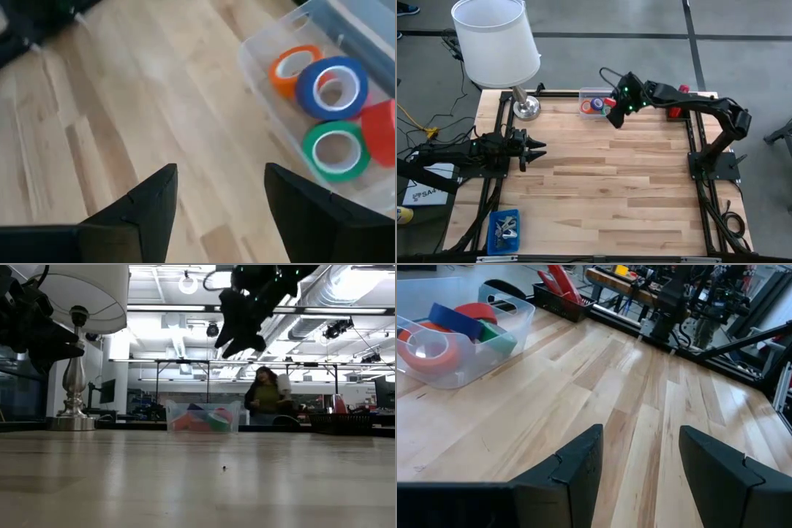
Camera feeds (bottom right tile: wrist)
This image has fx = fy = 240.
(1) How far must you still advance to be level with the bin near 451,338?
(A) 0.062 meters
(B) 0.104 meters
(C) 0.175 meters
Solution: C
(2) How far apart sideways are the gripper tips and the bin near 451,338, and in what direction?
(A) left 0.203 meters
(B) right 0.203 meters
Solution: A
